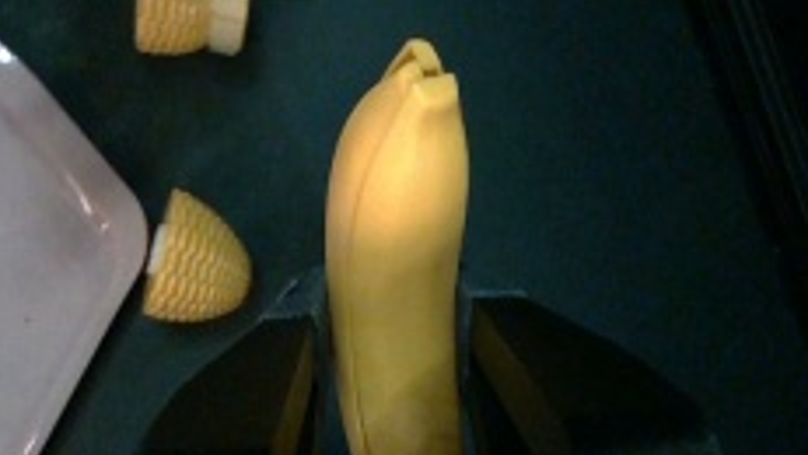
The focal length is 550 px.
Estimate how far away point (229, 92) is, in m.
0.242
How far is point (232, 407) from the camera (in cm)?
8.2
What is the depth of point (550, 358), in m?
0.091
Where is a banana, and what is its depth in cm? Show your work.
Pixel: (397, 390)
Endpoints: (334, 317), (453, 316)
Span in the image = sqrt((453 - 334)**2 + (317 - 316)**2) = 119 px
True span ~ 2.5 cm
Depth = focal length * true span / span in the image = 550 * 2.5 / 119 = 11.6 cm
